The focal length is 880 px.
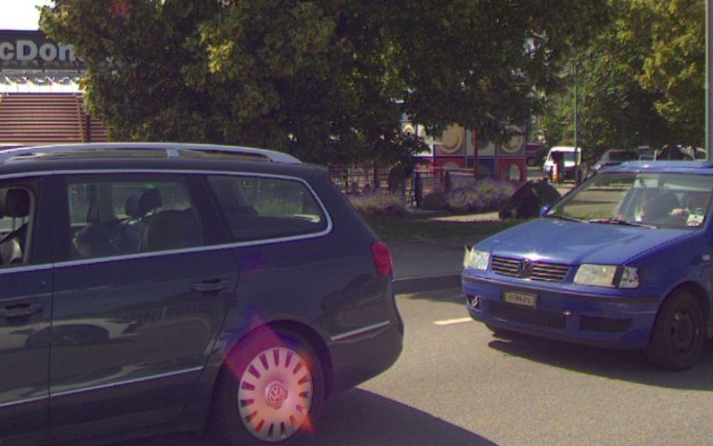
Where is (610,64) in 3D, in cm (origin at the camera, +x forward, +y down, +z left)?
(3882, -641, -1025)

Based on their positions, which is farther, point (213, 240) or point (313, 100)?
point (313, 100)

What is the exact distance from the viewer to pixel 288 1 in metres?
13.5

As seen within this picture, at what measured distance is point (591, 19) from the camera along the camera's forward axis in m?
14.7

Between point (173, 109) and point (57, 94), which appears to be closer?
point (173, 109)

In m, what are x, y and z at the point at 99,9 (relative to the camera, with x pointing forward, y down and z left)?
(13.31, -3.22, 4.02)

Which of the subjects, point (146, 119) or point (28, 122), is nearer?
point (146, 119)

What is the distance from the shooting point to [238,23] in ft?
40.1

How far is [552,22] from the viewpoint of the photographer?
14952 mm

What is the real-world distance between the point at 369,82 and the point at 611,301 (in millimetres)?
11232

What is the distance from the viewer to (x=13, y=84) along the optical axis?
22276 millimetres

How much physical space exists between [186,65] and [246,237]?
8842mm

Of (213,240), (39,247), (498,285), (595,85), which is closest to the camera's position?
(39,247)

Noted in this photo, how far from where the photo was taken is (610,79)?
38.8 m

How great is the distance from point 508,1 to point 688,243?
28.4 feet

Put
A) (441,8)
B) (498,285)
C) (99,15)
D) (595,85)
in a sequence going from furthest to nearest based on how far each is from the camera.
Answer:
1. (595,85)
2. (441,8)
3. (99,15)
4. (498,285)

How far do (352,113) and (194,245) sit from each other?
10538 millimetres

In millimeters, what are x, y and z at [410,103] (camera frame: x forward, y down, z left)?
(14538, -1850, -834)

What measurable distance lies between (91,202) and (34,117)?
58.4 ft

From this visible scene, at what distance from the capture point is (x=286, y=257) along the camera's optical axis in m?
4.46

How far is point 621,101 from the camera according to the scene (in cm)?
3946

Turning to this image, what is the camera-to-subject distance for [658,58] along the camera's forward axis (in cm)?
2863

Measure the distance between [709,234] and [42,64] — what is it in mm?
23689
